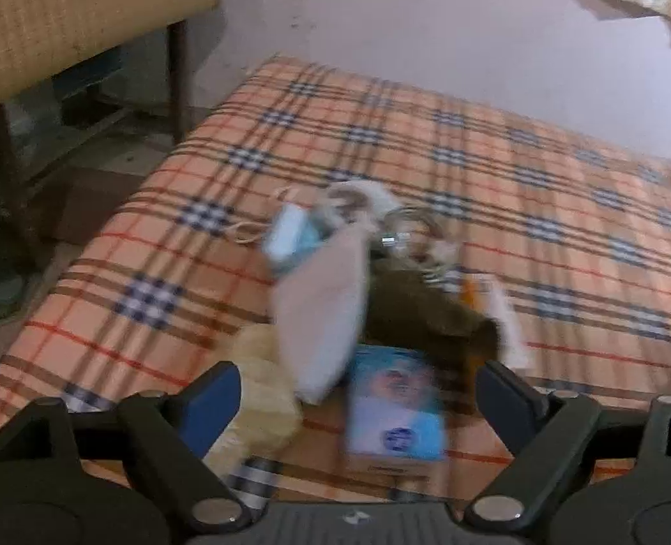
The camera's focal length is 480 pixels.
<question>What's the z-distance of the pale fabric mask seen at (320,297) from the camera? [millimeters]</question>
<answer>I'd estimate 266 millimeters.</answer>
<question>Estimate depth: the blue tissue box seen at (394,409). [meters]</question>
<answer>About 0.257 meters.</answer>
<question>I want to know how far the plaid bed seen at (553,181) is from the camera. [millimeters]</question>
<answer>The camera is 503 millimeters from the plaid bed seen at (553,181).</answer>
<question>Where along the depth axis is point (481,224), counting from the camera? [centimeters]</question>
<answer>42.8 centimeters from the camera.</answer>
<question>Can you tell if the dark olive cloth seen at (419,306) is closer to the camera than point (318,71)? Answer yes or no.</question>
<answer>yes</answer>
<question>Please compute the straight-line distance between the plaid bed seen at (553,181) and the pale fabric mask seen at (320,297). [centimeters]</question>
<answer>37.0 centimeters</answer>
